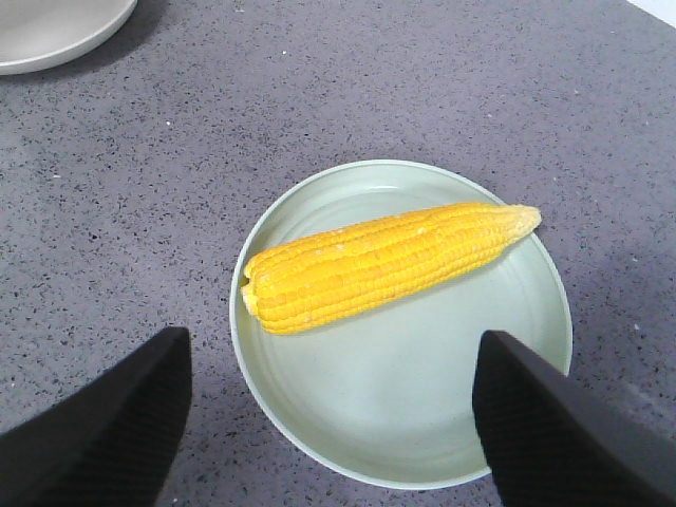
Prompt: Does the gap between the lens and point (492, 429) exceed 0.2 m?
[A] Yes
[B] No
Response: B

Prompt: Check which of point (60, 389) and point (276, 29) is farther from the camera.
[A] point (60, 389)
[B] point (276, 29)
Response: B

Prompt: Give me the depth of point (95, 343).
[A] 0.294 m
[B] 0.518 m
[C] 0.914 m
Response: A

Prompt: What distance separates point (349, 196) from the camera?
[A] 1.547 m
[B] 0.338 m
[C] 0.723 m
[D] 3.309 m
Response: B

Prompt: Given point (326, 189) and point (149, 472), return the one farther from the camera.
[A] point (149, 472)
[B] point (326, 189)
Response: B

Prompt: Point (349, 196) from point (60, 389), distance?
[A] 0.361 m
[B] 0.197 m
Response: B

